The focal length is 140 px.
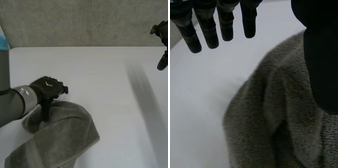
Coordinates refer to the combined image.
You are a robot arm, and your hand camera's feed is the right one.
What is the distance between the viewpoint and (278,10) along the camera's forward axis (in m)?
0.473

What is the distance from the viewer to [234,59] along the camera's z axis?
430mm

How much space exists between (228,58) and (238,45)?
5.6 cm

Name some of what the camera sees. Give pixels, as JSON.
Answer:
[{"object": "towel", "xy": [288, 126]}]

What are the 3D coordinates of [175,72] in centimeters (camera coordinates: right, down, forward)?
(-29.1, -4.2, 51.0)

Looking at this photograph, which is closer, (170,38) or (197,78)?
(197,78)

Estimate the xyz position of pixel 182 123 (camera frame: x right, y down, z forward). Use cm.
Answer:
(-18.9, 10.5, 35.9)

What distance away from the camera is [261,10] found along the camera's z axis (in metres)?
0.510

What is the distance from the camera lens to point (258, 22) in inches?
18.88

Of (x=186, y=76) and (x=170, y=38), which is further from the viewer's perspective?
(x=170, y=38)

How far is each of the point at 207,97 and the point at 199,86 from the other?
56 mm

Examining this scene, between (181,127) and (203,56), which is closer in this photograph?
(181,127)

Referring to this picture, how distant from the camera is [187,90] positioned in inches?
16.87

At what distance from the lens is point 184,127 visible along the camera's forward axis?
35.0 centimetres

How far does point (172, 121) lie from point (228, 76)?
19.9 centimetres

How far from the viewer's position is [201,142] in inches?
12.13

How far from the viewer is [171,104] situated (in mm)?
417

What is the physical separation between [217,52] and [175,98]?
0.199 meters
